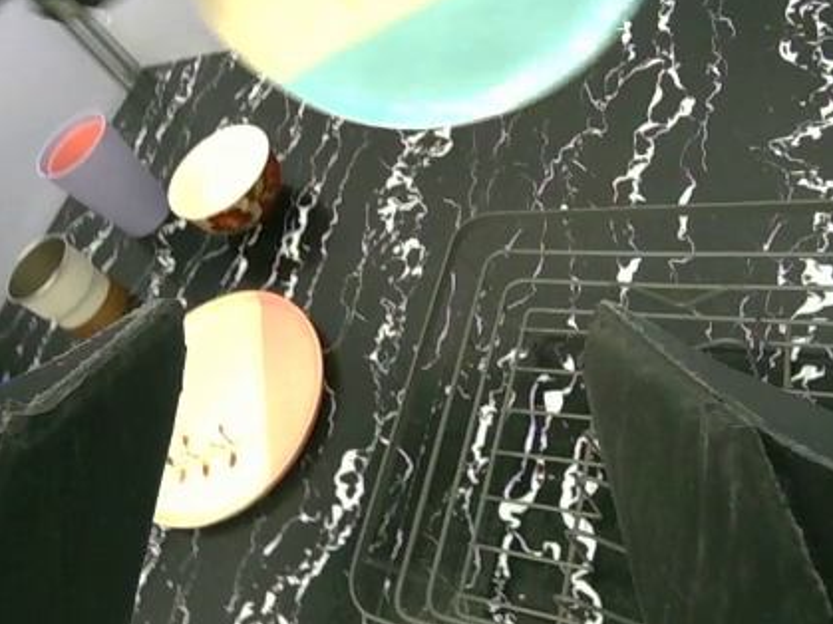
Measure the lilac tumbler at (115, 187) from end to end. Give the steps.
Real size ≈ 14.4 cm
Edge pixels: (59, 131), (156, 228)
Size in pixels = sqrt((156 - 59)^2 + (228 - 131)^2) = 137 px
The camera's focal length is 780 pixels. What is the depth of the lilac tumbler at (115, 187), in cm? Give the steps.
Distance from the camera = focal length * real size / size in pixels = 780 * 14.4 / 137 = 82.0 cm
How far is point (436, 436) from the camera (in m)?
0.558
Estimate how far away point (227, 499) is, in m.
0.596
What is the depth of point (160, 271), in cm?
81.4
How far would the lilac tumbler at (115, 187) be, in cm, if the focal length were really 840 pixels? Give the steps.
Distance from the camera = focal length * real size / size in pixels = 840 * 14.4 / 137 = 88.3 cm
